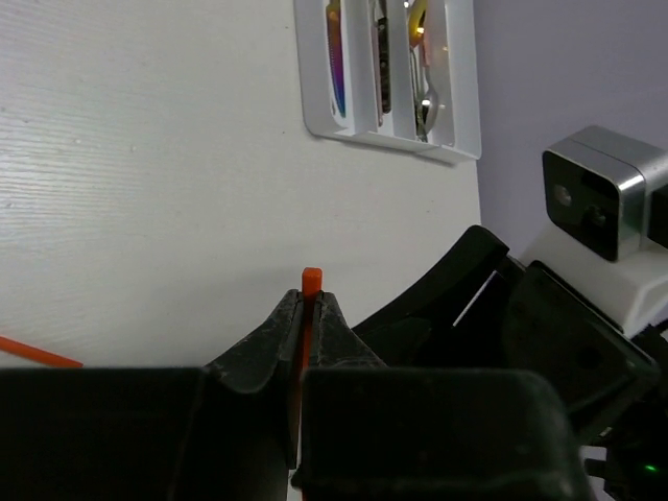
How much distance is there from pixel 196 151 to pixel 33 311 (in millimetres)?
157

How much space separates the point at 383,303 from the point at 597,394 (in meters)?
0.367

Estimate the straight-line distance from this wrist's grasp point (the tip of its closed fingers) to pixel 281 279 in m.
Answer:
0.235

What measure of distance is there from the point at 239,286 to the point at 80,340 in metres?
0.125

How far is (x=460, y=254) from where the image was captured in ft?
0.618

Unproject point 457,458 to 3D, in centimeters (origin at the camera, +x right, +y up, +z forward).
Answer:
(1.0, -1.5, 3.0)

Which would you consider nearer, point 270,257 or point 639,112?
point 270,257

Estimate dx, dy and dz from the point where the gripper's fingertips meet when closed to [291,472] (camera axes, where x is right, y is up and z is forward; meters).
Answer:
(-0.003, -0.039, -0.046)

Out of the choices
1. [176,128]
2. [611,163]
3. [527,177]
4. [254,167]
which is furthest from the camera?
[527,177]

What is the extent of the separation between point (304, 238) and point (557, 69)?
577 mm

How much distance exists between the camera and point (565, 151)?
0.156 metres

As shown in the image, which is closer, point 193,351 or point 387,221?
point 193,351

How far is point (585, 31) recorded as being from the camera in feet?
2.136

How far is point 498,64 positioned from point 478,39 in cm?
6.5

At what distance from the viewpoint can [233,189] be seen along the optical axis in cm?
34.4

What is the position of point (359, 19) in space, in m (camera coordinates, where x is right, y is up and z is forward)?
(0.039, 0.271, 0.469)

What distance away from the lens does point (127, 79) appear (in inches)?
11.10

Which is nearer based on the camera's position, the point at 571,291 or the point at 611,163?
the point at 611,163

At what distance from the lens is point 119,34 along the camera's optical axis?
0.914 feet

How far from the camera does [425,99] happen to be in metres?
0.572

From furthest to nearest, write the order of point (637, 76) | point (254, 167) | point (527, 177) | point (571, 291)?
point (527, 177) > point (637, 76) > point (254, 167) > point (571, 291)

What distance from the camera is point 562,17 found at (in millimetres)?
670

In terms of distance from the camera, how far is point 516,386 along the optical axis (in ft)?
0.109

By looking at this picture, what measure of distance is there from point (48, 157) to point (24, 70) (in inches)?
1.98

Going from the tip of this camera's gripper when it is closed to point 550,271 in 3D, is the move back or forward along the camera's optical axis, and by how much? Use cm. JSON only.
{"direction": "forward", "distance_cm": 2.3}

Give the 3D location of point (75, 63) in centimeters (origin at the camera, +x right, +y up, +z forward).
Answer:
(-16.0, 12.2, 25.8)

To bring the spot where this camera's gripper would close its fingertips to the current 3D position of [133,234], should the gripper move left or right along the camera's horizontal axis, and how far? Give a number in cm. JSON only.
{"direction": "left", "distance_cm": 12.8}
